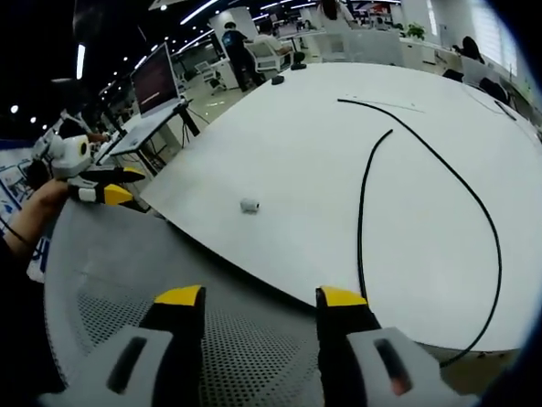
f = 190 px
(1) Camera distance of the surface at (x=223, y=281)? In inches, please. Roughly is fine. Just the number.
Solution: 11
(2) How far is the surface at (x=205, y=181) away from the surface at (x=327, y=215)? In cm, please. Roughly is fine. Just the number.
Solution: 30
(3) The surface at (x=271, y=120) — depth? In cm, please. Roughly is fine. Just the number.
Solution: 54
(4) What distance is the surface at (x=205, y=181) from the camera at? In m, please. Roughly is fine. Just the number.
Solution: 0.44
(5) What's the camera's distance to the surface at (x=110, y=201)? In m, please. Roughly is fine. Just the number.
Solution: 0.22
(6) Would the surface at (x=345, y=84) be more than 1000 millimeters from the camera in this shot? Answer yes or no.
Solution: No
